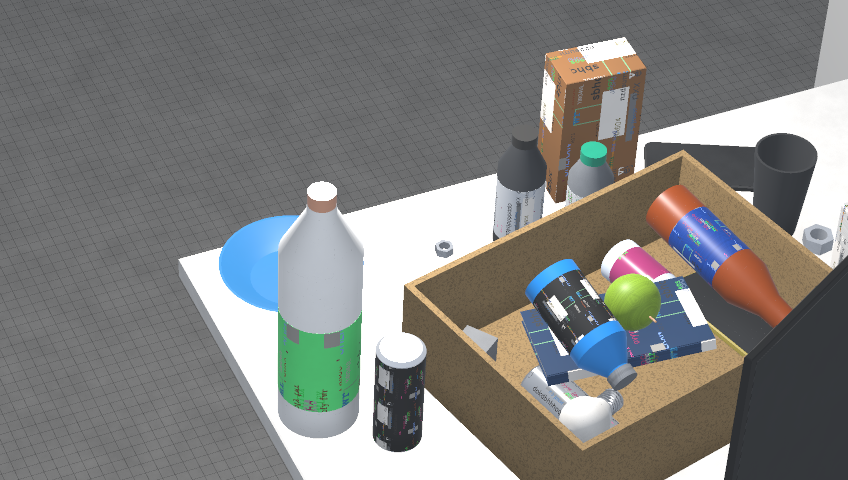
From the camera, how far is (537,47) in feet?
14.483

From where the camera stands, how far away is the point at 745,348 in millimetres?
2862

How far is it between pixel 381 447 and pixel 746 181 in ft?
2.051

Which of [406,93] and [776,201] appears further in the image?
[406,93]

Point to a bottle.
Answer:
(519, 183)

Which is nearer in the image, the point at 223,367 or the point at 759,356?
the point at 759,356

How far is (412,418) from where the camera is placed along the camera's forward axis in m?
2.774

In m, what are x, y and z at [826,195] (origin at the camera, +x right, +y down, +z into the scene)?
(0.482, -0.053, 3.151)

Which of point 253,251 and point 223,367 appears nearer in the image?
point 253,251

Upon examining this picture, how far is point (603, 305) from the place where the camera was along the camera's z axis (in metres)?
2.775

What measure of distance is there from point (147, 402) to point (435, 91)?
0.841 m

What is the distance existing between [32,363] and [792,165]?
126.5 cm

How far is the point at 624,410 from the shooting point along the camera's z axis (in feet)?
9.395

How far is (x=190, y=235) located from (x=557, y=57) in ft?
3.721

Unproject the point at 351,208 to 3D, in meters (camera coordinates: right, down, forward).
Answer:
(-0.113, -0.049, 4.090)

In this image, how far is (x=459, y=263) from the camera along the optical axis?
2.857 m

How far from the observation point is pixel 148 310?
390.1 cm

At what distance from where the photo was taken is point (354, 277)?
2686 millimetres
